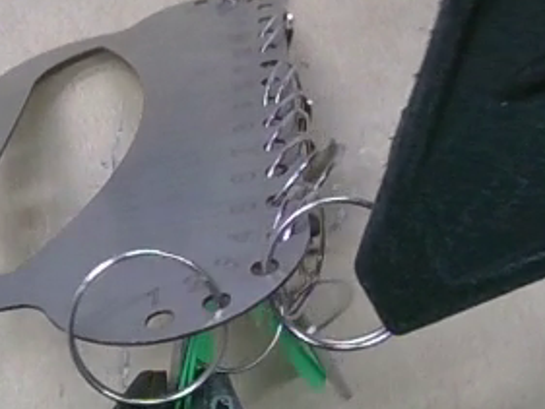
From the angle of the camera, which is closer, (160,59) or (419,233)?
(419,233)

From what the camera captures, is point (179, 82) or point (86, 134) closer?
point (179, 82)

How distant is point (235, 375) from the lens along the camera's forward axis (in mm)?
195

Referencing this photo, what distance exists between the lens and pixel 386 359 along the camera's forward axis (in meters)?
0.20

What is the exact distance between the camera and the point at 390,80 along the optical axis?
0.774 ft

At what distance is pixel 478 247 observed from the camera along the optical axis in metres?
0.11

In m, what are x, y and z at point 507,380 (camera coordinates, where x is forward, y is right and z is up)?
(0.201, 0.056, -0.043)

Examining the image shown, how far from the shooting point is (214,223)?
5.94 inches

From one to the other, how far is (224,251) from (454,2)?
62 mm

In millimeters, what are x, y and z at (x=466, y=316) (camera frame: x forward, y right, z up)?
(208, 48, -28)

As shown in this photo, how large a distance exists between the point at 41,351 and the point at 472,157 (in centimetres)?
12.5

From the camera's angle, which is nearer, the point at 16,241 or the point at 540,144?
the point at 540,144

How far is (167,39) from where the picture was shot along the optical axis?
0.705ft

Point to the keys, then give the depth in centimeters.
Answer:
(303, 363), 19.6 centimeters

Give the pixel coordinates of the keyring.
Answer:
(171,140)

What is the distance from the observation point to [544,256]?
0.345 ft

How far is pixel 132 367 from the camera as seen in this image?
0.634 feet

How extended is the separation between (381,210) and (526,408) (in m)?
0.11

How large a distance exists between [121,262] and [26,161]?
82mm
